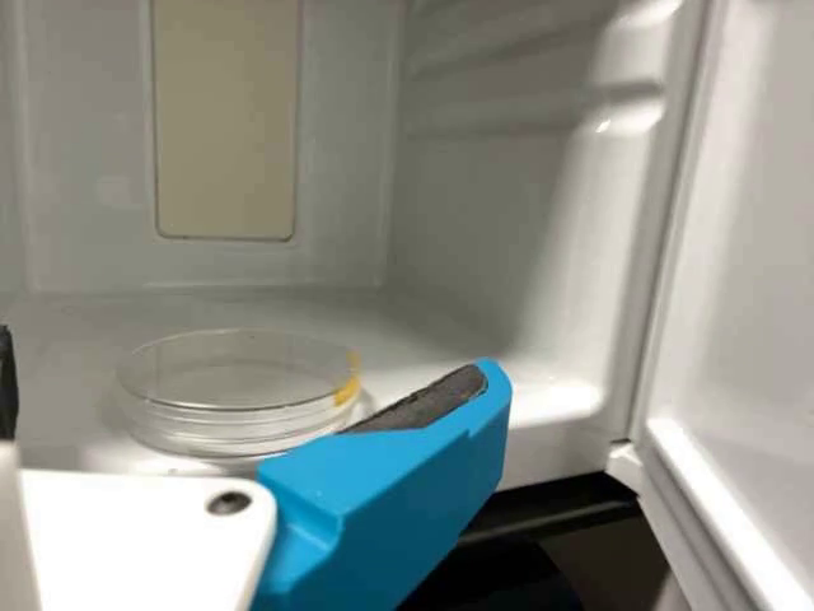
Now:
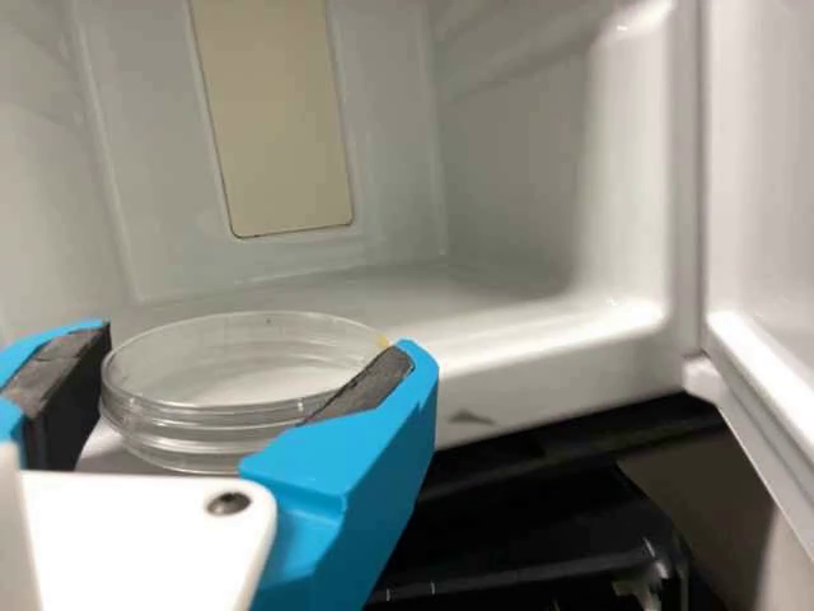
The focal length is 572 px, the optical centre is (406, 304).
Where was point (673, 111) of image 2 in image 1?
[640, 214]
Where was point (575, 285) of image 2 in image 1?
[516, 352]
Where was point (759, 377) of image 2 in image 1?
[691, 484]
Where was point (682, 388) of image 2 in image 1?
[602, 470]
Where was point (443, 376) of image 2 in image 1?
hidden
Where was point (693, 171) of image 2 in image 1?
[648, 272]
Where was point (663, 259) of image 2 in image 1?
[608, 348]
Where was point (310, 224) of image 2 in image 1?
[245, 234]
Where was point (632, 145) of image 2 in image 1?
[595, 235]
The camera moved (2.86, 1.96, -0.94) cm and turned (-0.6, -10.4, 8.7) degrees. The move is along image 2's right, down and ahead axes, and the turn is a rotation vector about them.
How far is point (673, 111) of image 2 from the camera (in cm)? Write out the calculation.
Match in image 1: (640, 214)
Lens distortion: small
With the camera's turn undone = (640, 214) rotated by (0.6, 10.4, -8.7) degrees = (753, 153)
Shift in x = 753 - 673 = 80 px
Pixels from centre = 753 - 406 = 347 px
Depth = (focal length * move right - pixels from centre * move ahead) / shift = (572 * 2.86 - 347 * (-0.94)) / 80 = (1635.92 - (-326.18)) / 80 = 1962.1 / 80 = 24.5 cm
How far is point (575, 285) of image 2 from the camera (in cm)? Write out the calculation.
Match in image 1: (516, 352)
Lens distortion: small
With the camera's turn undone = (516, 352) rotated by (0.6, 10.4, -8.7) degrees = (634, 322)
Shift in x = 634 - 575 = 59 px
Pixels from centre = 634 - 406 = 228 px
Depth = (focal length * move right - pixels from centre * move ahead) / shift = (572 * 2.86 - 228 * (-0.94)) / 59 = (1635.92 - (-214.32)) / 59 = 1850.24 / 59 = 31.4 cm
